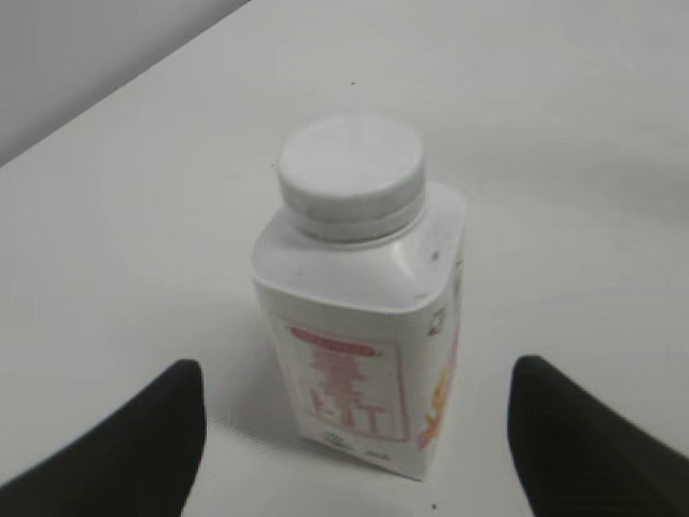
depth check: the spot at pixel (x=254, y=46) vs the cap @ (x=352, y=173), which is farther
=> The spot at pixel (x=254, y=46).
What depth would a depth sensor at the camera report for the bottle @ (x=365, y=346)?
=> Roughly 0.145 m.
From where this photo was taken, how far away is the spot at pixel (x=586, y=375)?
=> Roughly 0.221 m.
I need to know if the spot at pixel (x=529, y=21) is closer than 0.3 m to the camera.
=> No.
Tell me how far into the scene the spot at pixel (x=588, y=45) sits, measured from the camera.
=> Roughly 0.412 m.
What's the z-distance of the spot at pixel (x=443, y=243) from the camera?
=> Roughly 0.143 m.
